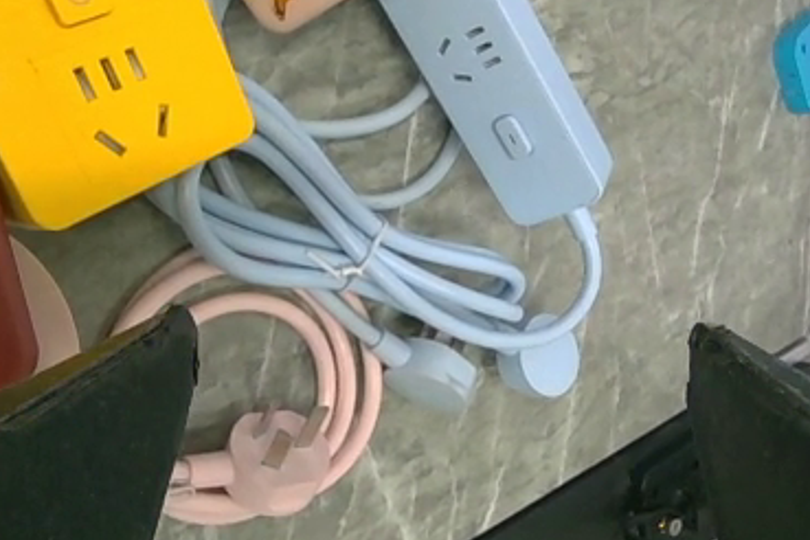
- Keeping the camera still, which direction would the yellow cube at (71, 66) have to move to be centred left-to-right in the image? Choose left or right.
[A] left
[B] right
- B
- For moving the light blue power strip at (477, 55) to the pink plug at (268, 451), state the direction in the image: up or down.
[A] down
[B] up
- A
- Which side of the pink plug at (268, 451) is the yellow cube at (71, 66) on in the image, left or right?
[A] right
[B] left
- B
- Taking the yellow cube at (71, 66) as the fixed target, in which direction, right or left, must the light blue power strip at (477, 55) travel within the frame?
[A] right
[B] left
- B
